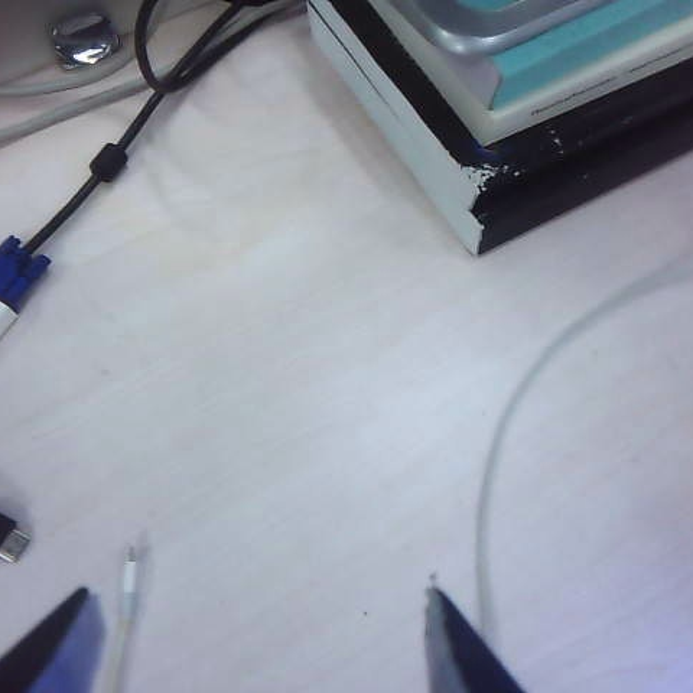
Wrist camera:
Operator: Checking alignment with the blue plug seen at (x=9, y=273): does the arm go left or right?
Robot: left
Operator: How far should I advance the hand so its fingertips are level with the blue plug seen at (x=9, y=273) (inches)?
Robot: about 11 in
